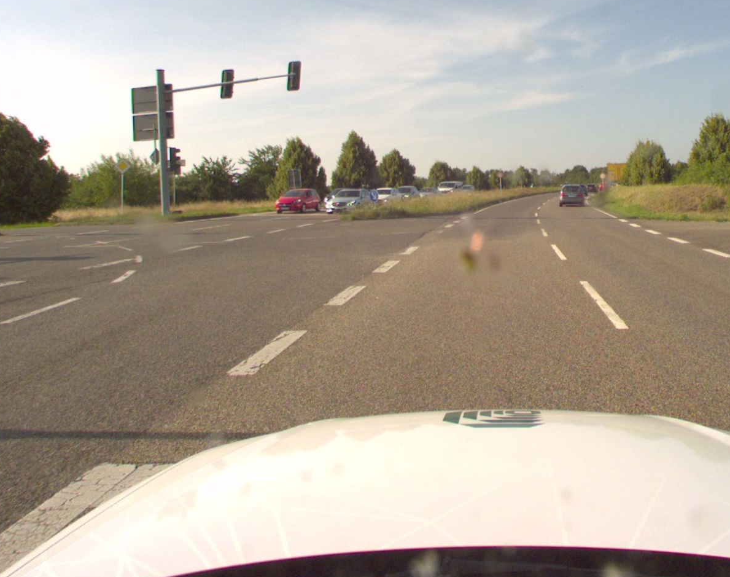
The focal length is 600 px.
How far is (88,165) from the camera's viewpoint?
7552cm

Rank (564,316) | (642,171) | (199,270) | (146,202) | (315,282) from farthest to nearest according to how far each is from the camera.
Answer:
(146,202) > (642,171) > (199,270) > (315,282) > (564,316)

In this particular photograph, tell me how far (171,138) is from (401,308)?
26495 mm

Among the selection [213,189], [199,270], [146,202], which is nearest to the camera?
[199,270]

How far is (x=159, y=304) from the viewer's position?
8688 millimetres

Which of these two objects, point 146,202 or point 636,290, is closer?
point 636,290

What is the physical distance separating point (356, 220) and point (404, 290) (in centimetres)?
1887

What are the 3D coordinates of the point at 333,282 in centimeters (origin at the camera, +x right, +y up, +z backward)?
(-42, 12, -999)

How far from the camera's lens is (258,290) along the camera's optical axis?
9611mm

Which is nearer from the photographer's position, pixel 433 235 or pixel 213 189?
pixel 433 235

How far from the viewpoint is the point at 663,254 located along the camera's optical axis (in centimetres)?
1203

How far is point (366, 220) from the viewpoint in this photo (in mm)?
27030

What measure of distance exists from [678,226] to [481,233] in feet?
24.5

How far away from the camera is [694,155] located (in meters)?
40.0

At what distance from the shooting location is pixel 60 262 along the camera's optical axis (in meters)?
14.7

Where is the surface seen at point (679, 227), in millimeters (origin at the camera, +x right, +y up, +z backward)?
(10931, 1924, -19008)

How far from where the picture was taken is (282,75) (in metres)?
28.2

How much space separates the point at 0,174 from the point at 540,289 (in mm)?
42222

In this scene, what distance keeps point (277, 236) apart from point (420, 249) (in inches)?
264

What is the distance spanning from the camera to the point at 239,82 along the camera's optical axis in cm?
2906

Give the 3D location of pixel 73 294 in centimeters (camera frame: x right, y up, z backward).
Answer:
(-414, 2, -994)

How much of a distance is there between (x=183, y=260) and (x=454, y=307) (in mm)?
8330
